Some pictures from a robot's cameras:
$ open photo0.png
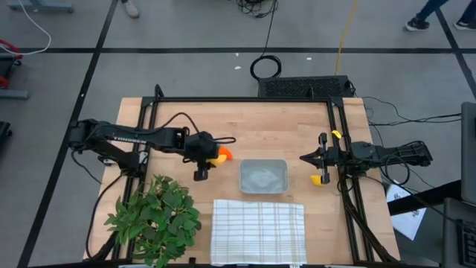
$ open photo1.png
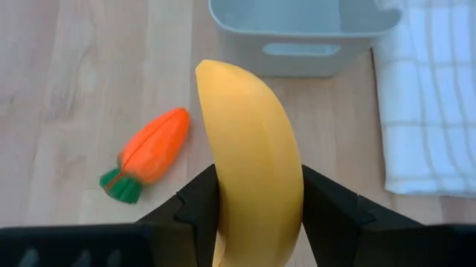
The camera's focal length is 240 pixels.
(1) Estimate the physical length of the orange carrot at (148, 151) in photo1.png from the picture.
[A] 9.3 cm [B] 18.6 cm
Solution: A
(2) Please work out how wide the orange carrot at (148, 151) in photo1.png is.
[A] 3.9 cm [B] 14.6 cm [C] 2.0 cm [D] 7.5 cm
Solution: A
